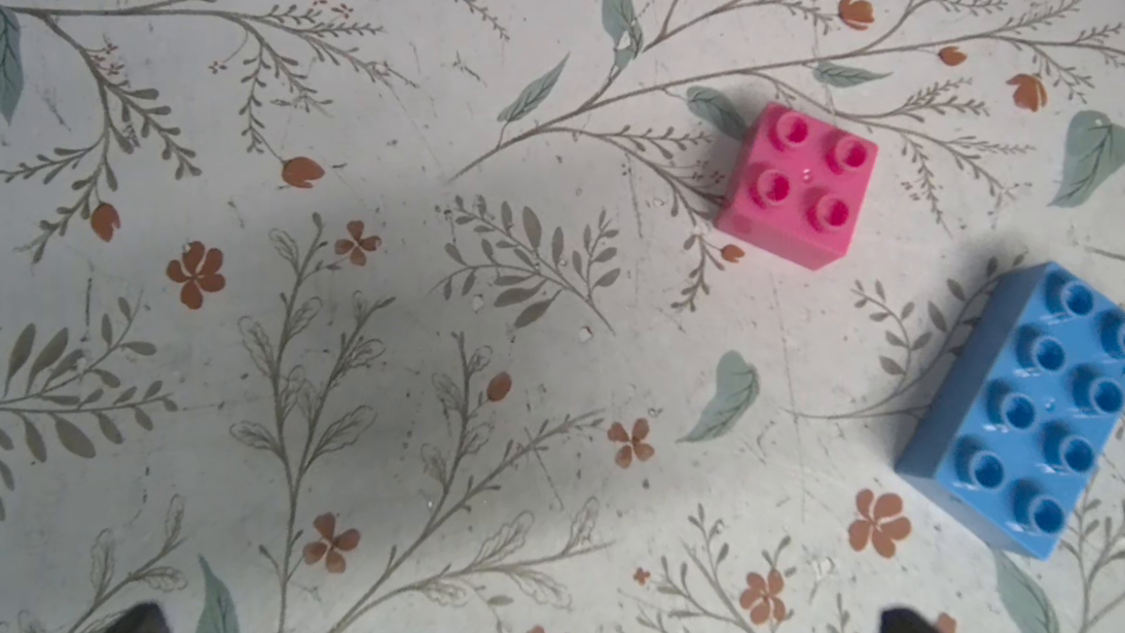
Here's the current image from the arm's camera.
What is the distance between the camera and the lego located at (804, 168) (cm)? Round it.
The lego located at (804, 168) sits about 18 centimeters away.
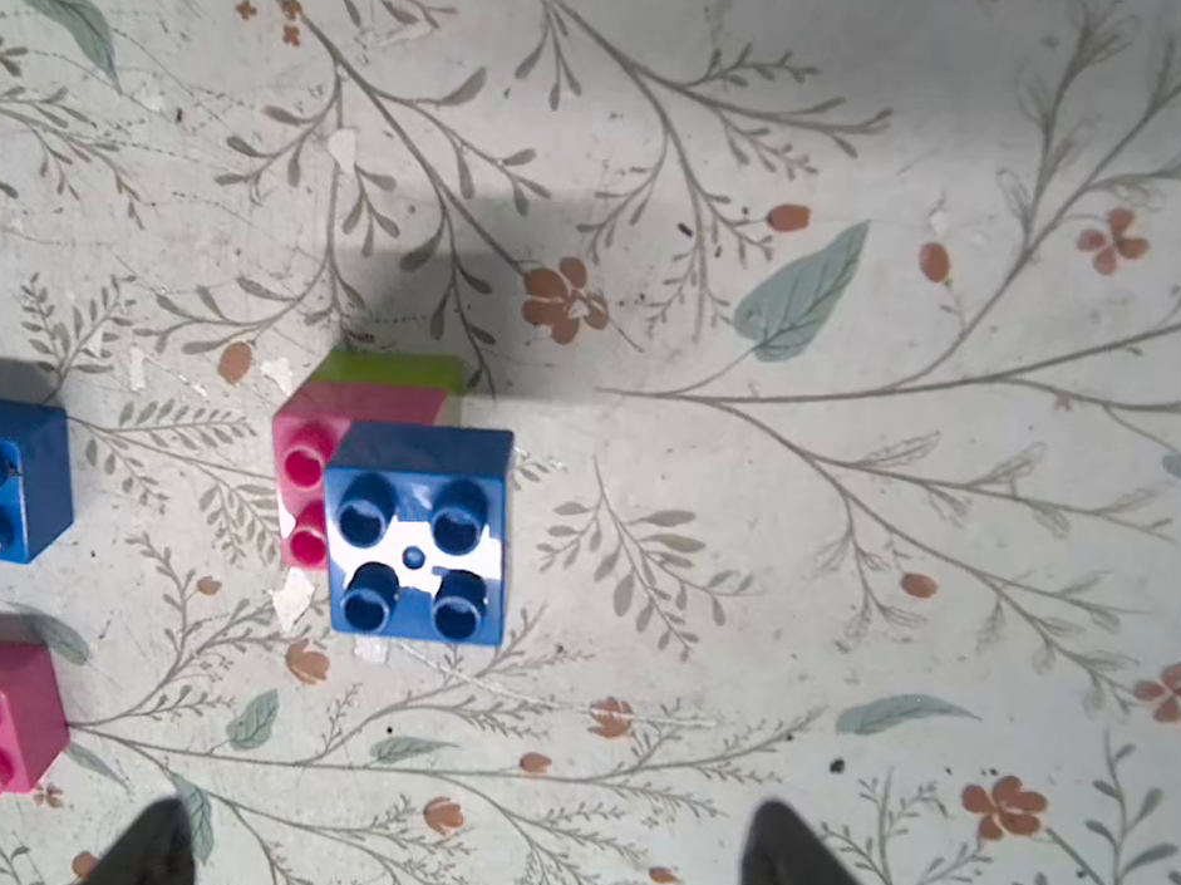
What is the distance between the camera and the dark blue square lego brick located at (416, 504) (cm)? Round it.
The dark blue square lego brick located at (416, 504) sits about 14 centimeters away.
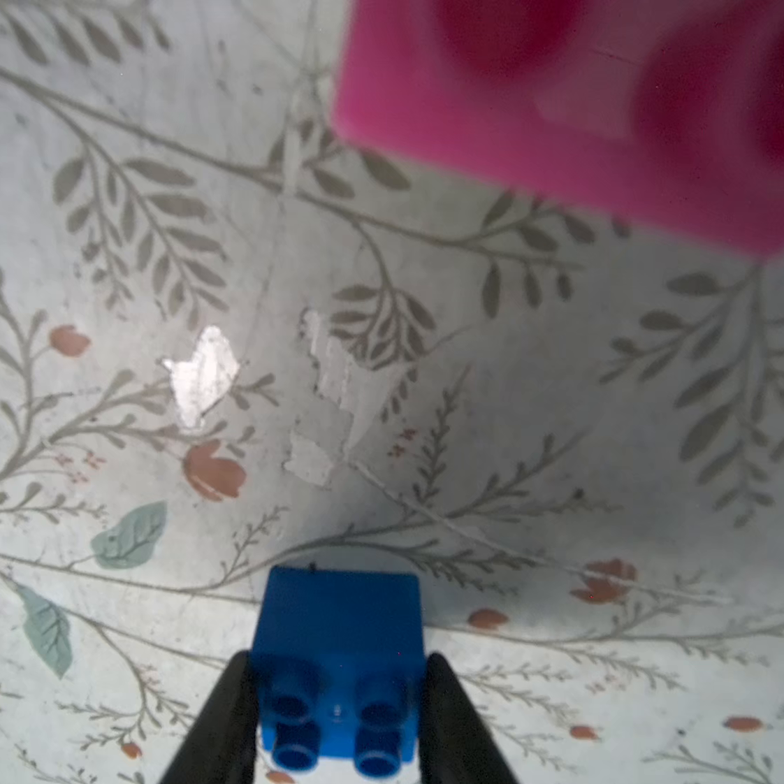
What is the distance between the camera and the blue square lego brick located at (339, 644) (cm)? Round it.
The blue square lego brick located at (339, 644) sits about 9 centimeters away.
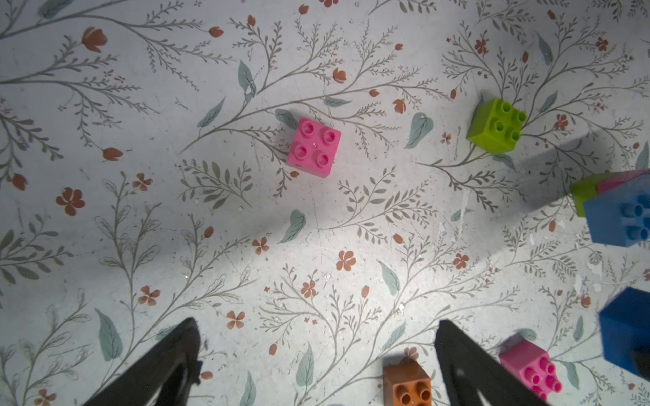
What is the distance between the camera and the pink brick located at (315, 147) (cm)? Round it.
The pink brick located at (315, 147) sits about 16 centimeters away.
